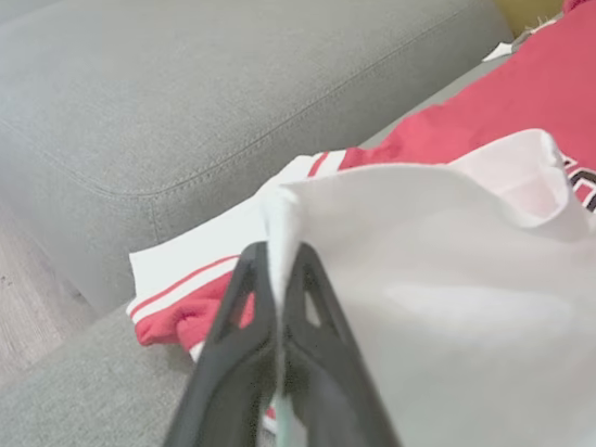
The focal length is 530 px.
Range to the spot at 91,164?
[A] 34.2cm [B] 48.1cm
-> B
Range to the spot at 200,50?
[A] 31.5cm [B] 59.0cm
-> B
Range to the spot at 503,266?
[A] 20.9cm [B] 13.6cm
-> B
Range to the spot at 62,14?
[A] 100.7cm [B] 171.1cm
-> A
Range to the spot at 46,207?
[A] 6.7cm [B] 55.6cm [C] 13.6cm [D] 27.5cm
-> B
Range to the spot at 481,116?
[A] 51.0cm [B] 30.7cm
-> B
